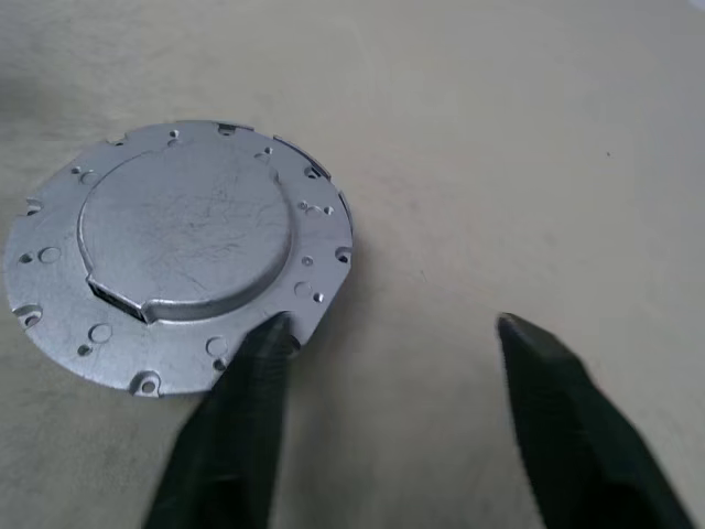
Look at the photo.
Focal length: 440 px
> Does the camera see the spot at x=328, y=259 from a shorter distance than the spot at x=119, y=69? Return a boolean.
true
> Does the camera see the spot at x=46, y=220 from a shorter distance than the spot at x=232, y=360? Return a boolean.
false
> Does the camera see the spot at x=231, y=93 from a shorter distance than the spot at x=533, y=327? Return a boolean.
false
